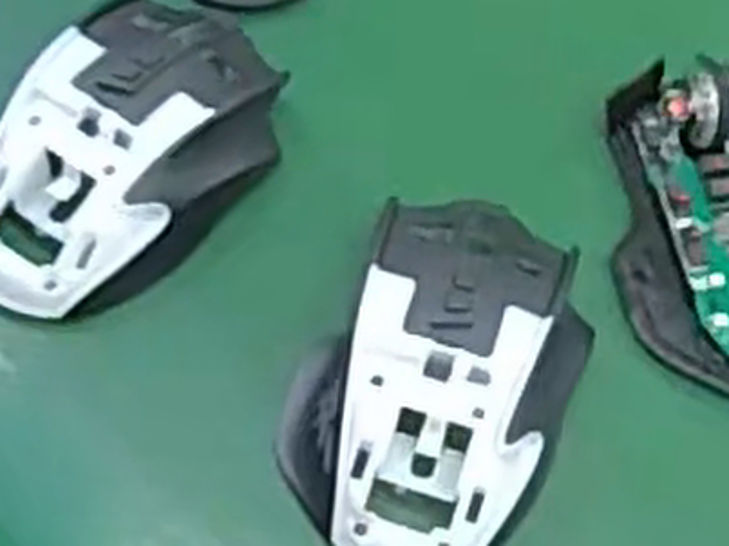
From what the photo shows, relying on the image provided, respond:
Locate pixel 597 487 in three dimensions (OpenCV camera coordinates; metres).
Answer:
(0.068, 0.062, 0.422)

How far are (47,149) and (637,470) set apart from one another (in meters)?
0.20

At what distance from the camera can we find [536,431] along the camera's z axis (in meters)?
0.40

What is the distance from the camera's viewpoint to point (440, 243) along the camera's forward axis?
42.2 centimetres

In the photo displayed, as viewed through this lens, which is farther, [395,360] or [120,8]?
[120,8]

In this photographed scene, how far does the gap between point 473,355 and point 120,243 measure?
108 mm

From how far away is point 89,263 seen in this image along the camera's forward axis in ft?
1.38

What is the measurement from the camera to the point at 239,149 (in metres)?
0.45

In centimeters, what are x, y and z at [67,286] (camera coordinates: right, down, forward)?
(-8.6, 0.4, 42.0)

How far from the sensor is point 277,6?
48.9cm

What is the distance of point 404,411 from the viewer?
393mm

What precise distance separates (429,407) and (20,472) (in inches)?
4.64

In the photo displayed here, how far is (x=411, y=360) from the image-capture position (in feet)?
1.29

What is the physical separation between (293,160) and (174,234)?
0.154 feet

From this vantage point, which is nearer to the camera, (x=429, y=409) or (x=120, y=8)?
(x=429, y=409)

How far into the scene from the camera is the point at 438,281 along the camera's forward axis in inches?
16.04

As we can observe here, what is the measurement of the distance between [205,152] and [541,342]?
117 mm

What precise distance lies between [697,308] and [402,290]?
9.7 cm

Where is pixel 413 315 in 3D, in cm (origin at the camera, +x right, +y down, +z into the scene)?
(1.3, 1.2, 39.9)

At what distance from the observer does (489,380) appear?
0.39 m
